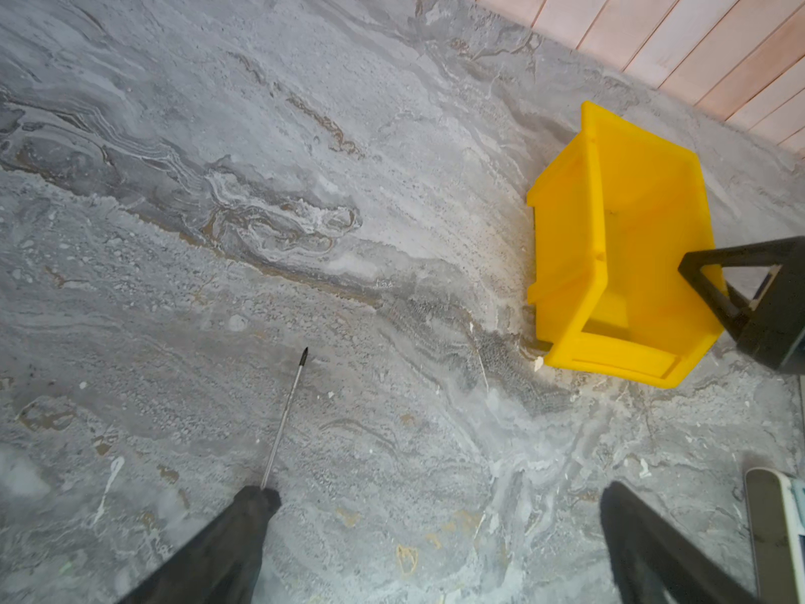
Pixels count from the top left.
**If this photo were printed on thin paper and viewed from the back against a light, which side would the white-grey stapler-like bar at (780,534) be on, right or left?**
Left

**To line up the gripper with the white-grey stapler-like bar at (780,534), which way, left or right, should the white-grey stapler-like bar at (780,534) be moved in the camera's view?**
Left

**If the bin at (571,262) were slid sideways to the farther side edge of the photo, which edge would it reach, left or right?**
Left

